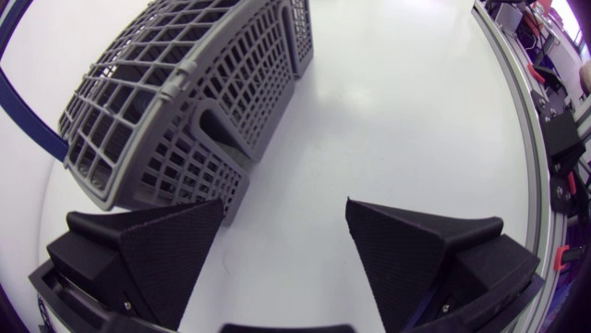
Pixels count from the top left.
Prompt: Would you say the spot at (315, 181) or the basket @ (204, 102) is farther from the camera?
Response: spot at (315, 181)

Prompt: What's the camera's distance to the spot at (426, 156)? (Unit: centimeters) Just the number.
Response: 15.8

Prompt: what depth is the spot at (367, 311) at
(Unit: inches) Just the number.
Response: 4.6

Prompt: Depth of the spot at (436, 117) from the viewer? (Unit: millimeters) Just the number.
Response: 171

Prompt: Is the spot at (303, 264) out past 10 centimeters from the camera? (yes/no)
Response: Yes.

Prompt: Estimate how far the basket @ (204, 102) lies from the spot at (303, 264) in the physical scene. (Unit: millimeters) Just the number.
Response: 131

